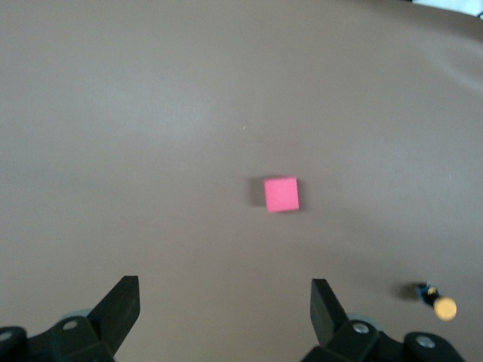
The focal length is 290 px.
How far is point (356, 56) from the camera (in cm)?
58.1
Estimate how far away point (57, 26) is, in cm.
60.0
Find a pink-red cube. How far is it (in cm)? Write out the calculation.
Pixel: (281, 190)
Edges: (280, 178), (283, 211)
Apparent span = sqrt((283 - 280)^2 + (211 - 178)^2) = 33 px
True span ≈ 6.4 cm
Distance = focal length * true span / apparent span = 290 * 6.4 / 33 = 56.2 cm
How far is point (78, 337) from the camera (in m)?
0.098
